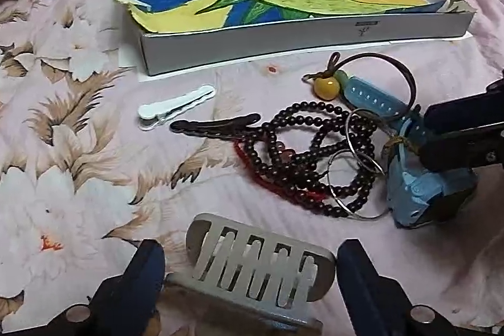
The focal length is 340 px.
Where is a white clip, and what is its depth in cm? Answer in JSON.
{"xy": [178, 109], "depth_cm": 21.4}
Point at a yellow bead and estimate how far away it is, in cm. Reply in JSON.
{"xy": [326, 87], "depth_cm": 22.5}
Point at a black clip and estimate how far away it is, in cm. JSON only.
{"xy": [215, 124], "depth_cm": 20.3}
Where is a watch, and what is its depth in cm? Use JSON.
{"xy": [424, 185], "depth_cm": 15.4}
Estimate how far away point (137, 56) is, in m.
0.250
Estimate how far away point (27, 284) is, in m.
0.135
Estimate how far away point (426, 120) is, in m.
0.175
